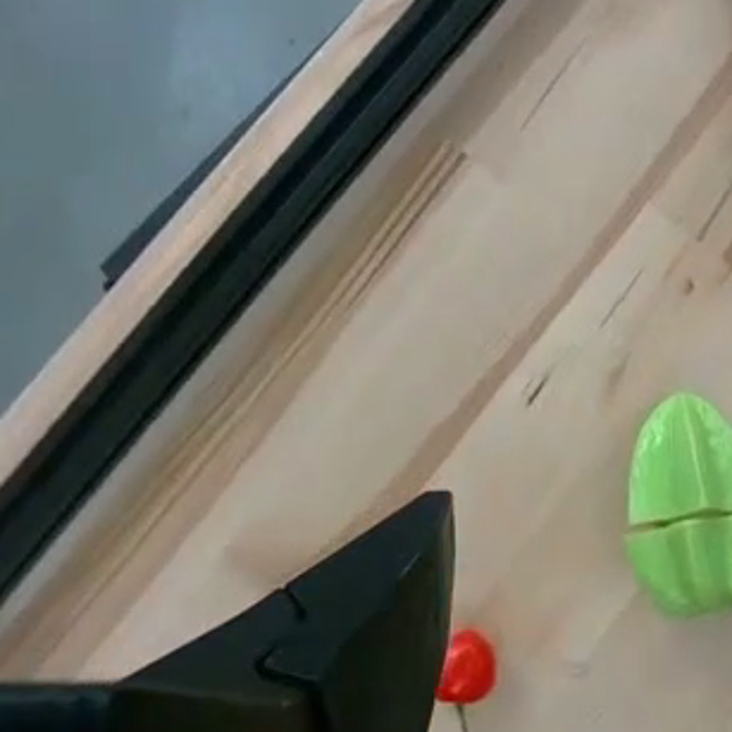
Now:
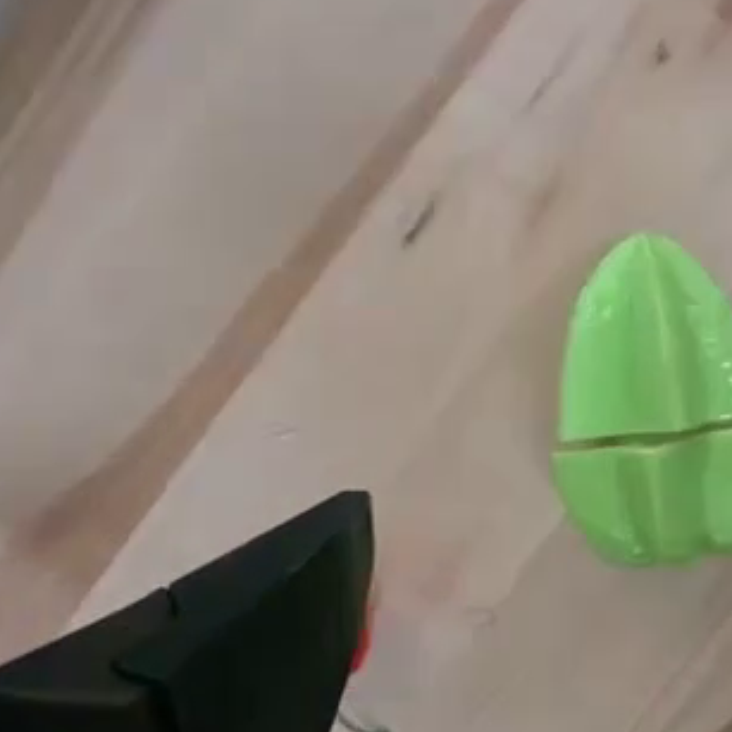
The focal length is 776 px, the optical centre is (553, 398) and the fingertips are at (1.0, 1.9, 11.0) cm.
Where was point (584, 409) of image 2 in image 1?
[642, 504]
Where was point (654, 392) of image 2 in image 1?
[688, 489]
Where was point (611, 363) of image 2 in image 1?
[659, 473]
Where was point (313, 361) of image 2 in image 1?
[465, 477]
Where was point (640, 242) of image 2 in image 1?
[678, 398]
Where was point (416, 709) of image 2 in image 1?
out of view
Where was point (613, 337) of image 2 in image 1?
[661, 456]
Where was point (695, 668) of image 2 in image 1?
out of view
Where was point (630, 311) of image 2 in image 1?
[672, 439]
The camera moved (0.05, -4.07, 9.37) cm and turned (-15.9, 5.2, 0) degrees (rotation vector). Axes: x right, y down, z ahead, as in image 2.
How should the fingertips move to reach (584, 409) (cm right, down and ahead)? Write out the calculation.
Same point in image 1: (642, 504)
Lens distortion: small
Without the rotation = (642, 504) rotated by (15.9, -5.2, 0) degrees = (571, 287)
Shift in y = 287 - 409 = -122 px
Pixels from centre = 287 - 398 = -111 px
Depth = (focal length * move down - pixels from centre * move ahead) / shift = (776 * (-4.07) - (-111) * 9.37) / (-122) = (-3158.32 - (-1040.07)) / (-122) = -2118.25 / (-122) = 17.4 cm
Right of the camera = (x - centre x) * depth / focal length = (584 - 553) * 17.4 / 776 = 0.7 cm
Down from the camera = (y - centre y) * depth / focal length = (409 - 398) * 17.4 / 776 = 0.2 cm
Offset = (right, down, depth) - fingertips = (0.7, 0.2, 17.4) - (1.0, 1.9, 11.0) = (-0.3, -1.7, 6.4) cm
Between the fingers? no
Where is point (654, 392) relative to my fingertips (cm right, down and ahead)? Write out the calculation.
Same point in image 1: (688, 489)
Lens distortion: small
Without the rotation = (688, 489) rotated by (15.9, -5.2, 0) degrees = (617, 272)
Shift in y = 272 - 392 = -120 px
Pixels from centre = 272 - 398 = -126 px
Depth = (focal length * move down - pixels from centre * move ahead) / shift = (776 * (-4.07) - (-126) * 9.37) / (-120) = (-3158.32 - (-1180.62)) / (-120) = -1977.7 / (-120) = 16.5 cm
Right of the camera = (x - centre x) * depth / focal length = (654 - 553) * 16.5 / 776 = 2.1 cm
Down from the camera = (y - centre y) * depth / focal length = (392 - 398) * 16.5 / 776 = -0.1 cm
Offset = (right, down, depth) - fingertips = (2.1, -0.1, 16.5) - (1.0, 1.9, 11.0) = (1.1, -2.0, 5.5) cm
Between the fingers? no
